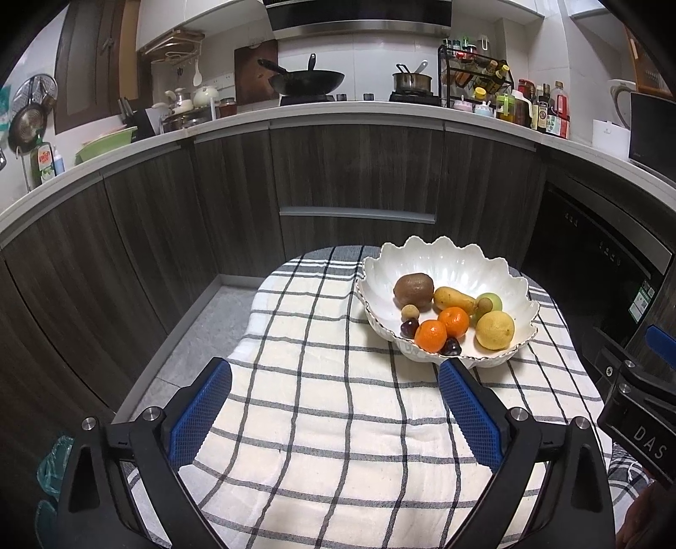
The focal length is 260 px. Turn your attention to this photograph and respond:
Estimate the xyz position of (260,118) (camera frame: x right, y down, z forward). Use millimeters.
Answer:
(-252, -572, 722)

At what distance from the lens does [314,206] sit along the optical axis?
92.3cm

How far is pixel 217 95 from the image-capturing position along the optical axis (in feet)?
3.49

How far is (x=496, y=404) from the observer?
0.226 feet

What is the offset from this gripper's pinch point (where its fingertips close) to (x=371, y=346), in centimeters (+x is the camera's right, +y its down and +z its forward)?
(5.1, 4.8, 22.0)

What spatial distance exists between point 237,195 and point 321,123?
436 millimetres

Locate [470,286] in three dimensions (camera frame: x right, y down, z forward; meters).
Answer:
(0.245, -0.002, 0.424)

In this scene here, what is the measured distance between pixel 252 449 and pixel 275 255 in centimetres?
92.4

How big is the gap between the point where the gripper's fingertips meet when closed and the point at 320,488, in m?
0.18

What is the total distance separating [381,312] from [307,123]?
2.293ft

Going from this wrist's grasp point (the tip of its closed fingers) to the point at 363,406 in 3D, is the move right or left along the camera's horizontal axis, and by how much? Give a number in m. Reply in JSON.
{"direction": "right", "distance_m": 0.033}

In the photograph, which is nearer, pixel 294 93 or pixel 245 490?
pixel 245 490

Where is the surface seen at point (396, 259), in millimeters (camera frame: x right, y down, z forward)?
(107, -49, 444)

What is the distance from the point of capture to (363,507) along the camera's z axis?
0.587ft

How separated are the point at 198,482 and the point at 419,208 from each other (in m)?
0.93

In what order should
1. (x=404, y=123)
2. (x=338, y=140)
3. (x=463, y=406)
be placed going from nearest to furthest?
(x=463, y=406) < (x=404, y=123) < (x=338, y=140)

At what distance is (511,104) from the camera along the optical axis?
0.61 meters

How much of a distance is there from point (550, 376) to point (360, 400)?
28.9cm

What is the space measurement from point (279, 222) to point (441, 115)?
0.71 metres

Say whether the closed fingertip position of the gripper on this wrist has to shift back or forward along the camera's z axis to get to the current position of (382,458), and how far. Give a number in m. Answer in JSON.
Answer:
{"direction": "forward", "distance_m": 0.092}

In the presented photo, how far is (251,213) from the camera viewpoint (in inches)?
38.48

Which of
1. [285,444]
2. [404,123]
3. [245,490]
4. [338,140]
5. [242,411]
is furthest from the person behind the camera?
[338,140]

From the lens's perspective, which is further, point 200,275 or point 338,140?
point 200,275

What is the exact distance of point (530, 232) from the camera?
2.500 feet

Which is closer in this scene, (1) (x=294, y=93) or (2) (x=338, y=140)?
(2) (x=338, y=140)

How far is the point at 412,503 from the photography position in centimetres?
17.7

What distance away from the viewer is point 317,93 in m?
0.85
